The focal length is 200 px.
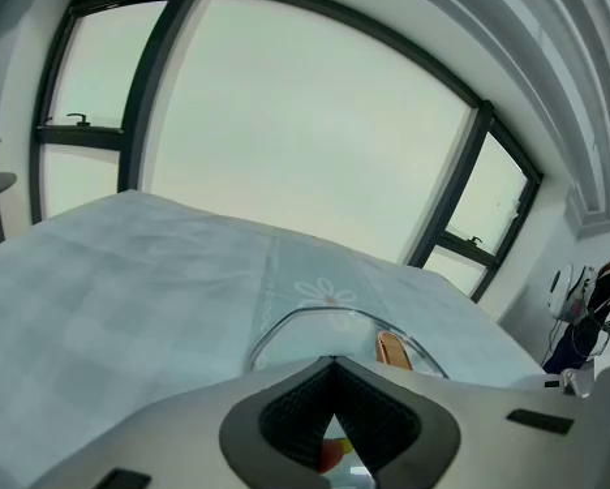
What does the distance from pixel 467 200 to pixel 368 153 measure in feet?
2.457

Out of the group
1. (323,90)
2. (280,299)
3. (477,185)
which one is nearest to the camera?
(280,299)

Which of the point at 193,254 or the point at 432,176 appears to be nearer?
the point at 193,254

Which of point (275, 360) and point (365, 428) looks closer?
point (365, 428)

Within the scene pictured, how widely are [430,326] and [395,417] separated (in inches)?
17.54

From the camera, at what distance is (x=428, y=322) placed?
0.397 m

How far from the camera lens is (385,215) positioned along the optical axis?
1.076m

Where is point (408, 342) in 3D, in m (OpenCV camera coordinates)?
(0.194, 0.187, 0.316)

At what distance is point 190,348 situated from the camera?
0.666 ft

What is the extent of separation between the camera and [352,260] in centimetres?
63.2

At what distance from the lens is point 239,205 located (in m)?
1.009

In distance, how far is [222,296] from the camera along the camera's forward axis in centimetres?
30.4

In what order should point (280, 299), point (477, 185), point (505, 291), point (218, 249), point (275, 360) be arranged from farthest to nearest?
point (505, 291) > point (477, 185) > point (218, 249) > point (280, 299) > point (275, 360)

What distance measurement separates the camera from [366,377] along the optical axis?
0.250 ft

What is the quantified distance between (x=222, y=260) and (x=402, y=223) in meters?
1.046

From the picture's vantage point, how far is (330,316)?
1.102 feet

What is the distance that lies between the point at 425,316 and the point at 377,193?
2.525 ft

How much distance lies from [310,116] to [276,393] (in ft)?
3.440

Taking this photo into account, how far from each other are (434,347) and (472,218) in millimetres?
1229

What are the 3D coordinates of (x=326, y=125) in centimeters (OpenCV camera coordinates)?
(9.2, -58.2, 88.8)

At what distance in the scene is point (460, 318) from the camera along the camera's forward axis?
0.459 metres

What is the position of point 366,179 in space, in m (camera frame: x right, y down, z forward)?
(0.323, -0.354, 0.995)

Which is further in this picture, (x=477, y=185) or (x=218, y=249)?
(x=477, y=185)
